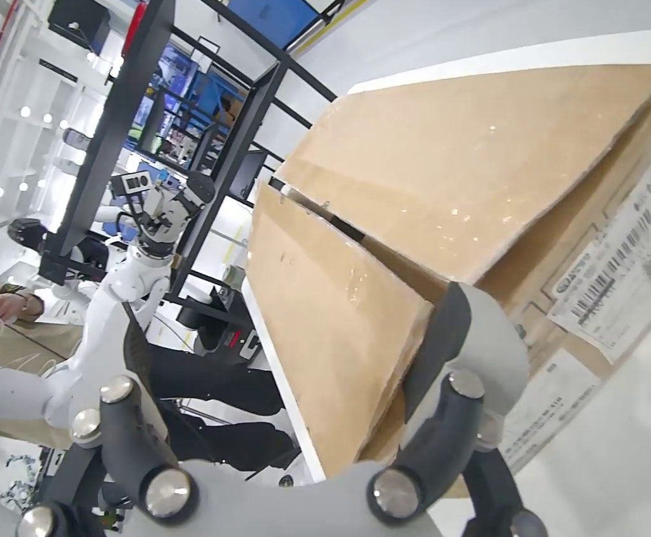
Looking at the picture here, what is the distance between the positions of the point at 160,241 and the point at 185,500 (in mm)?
532

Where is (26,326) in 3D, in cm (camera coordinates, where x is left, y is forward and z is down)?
(78.3, 71.0, 15.6)

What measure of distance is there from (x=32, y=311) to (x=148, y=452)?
101.0 centimetres

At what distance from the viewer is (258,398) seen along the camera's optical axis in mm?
1050

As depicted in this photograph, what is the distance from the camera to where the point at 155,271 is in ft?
1.788

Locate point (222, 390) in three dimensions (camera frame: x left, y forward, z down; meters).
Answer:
(0.329, 0.947, 0.393)

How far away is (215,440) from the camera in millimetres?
897

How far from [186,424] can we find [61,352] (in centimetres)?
37.8

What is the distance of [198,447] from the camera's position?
2.778 ft

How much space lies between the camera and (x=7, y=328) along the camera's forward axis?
0.667 metres

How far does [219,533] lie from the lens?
0.055m

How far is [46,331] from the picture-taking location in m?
0.721

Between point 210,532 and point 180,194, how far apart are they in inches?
20.71

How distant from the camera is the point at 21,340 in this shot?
66.5cm

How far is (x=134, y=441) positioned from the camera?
2.54 inches

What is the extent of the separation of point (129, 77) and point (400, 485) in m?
0.946

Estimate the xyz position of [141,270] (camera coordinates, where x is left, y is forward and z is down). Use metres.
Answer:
(0.337, 0.529, 0.007)
